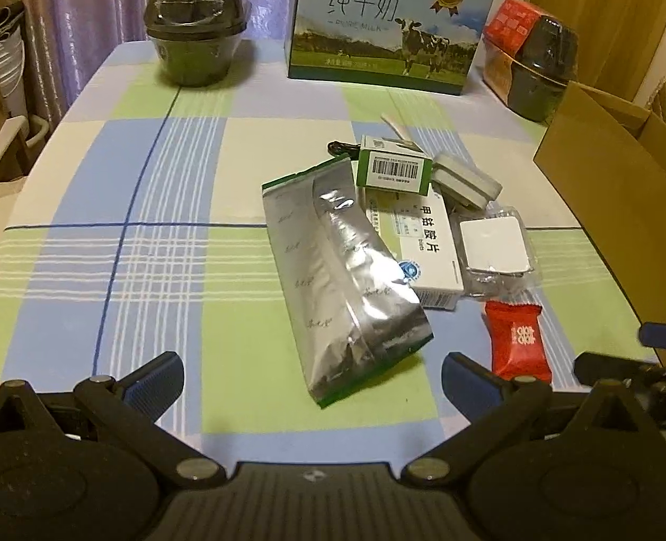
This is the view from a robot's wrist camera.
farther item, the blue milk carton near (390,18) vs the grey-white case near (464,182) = blue milk carton
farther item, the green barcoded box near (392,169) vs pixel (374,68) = pixel (374,68)
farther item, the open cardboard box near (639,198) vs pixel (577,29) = pixel (577,29)
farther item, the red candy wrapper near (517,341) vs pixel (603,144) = pixel (603,144)
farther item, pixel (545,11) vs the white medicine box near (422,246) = pixel (545,11)
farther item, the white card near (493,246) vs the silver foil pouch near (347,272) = white card
